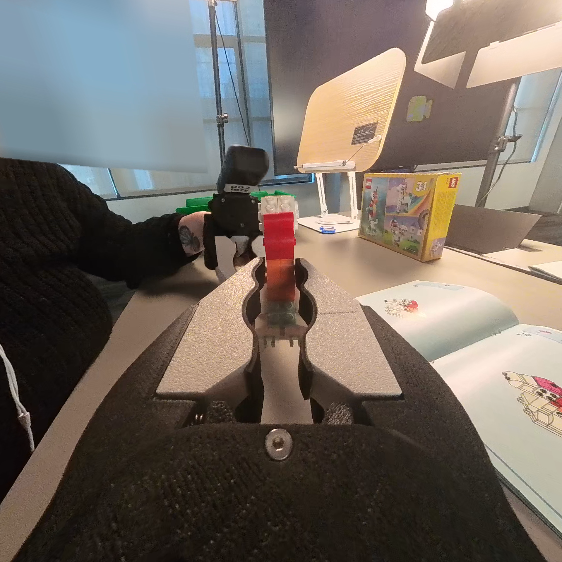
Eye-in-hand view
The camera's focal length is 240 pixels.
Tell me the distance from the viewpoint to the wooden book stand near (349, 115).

23.2 in

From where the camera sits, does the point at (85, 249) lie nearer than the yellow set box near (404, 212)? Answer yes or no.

yes

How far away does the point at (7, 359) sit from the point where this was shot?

6.4 in

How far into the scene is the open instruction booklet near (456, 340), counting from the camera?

8.9 in

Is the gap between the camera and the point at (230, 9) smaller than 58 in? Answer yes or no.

no

